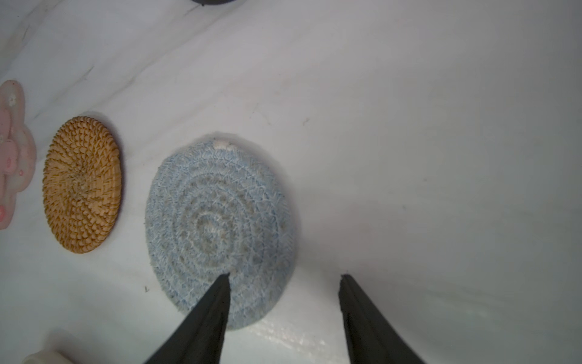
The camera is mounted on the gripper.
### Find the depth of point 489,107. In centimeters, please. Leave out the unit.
8.2

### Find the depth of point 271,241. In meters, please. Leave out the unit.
0.109

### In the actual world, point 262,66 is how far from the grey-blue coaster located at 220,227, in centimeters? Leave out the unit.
9.1

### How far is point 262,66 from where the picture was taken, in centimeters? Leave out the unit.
11.7

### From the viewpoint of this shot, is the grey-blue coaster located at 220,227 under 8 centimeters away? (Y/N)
N

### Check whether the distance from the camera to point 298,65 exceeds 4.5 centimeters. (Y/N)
Y

